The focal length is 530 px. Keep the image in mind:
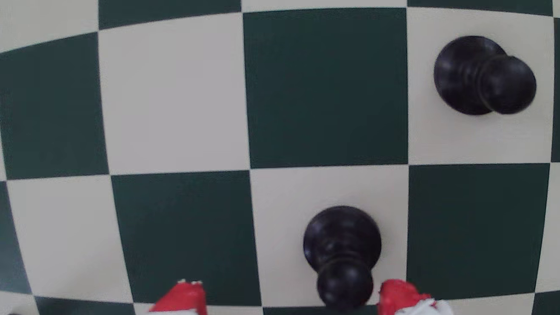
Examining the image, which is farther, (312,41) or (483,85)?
(312,41)

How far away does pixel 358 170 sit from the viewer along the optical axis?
119 mm

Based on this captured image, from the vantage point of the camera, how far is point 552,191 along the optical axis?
0.116m

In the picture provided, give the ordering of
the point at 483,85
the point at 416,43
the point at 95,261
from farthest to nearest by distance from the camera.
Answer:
the point at 95,261, the point at 416,43, the point at 483,85

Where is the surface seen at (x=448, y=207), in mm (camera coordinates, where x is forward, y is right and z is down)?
(120, 40, 12)

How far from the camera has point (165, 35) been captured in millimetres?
116

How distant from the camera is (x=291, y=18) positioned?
11.2cm

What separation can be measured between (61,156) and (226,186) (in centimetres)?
4.5

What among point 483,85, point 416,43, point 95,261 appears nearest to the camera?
point 483,85

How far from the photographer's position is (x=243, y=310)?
0.430 ft

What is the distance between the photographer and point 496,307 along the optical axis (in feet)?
0.411

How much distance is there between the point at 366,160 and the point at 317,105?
0.055 ft

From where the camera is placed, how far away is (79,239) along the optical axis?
5.14 inches

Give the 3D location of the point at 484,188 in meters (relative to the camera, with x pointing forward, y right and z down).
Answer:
(0.118, 0.048, 0.007)

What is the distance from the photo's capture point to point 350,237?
116mm

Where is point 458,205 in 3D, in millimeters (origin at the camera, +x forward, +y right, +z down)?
(119, 42, 11)

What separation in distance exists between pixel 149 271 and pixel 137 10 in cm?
6.6

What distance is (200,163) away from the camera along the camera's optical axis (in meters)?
0.122

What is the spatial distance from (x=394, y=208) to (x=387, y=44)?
38 mm

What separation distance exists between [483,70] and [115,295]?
10.8cm

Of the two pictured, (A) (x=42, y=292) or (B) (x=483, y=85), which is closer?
(B) (x=483, y=85)

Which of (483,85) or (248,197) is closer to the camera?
(483,85)

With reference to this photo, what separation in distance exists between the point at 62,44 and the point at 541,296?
0.468ft
